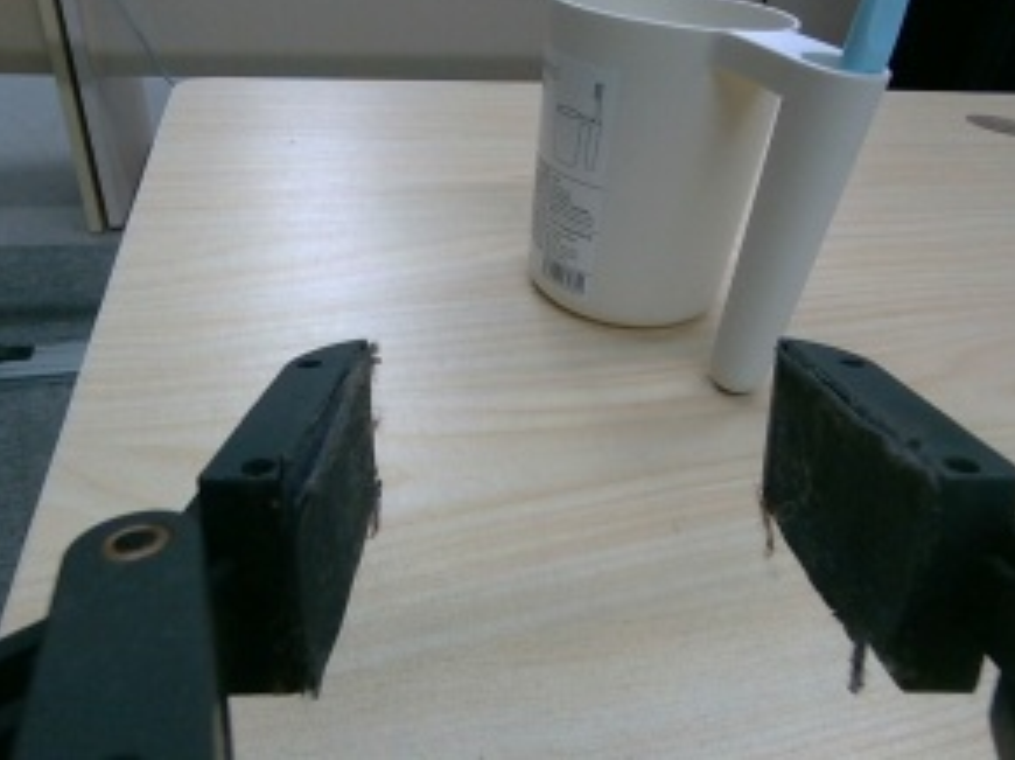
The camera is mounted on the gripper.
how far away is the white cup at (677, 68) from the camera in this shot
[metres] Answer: 0.207 metres
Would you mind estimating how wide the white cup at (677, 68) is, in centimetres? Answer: 9.0 centimetres
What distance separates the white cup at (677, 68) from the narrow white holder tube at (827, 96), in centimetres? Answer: 4.4 centimetres
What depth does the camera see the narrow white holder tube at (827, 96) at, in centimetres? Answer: 17.8 centimetres
